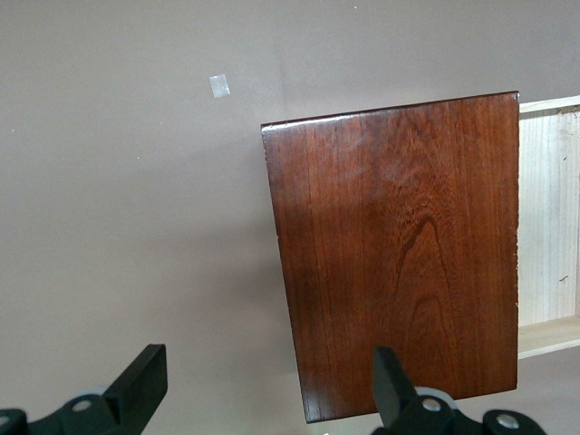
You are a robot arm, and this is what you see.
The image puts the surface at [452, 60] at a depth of 531 mm.
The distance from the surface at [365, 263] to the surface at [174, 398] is 474 mm.
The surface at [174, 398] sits 626 mm from the camera.
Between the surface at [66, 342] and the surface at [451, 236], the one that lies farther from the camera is the surface at [66, 342].
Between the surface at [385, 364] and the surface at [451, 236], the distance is 276 mm.
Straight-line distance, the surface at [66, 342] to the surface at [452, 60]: 777 mm.
